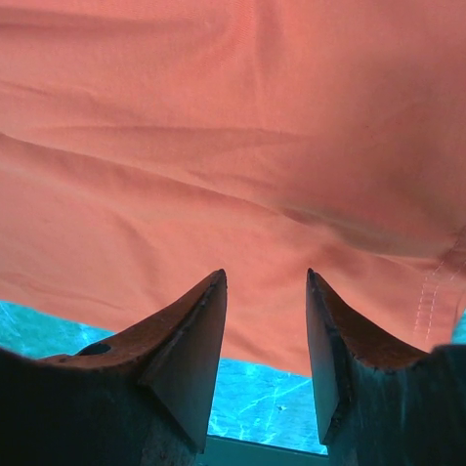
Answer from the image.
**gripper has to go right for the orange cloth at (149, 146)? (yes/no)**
No.

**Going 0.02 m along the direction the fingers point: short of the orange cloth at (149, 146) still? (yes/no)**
Yes.

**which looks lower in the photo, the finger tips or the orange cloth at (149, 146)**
The finger tips.

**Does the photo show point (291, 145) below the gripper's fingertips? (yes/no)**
No.

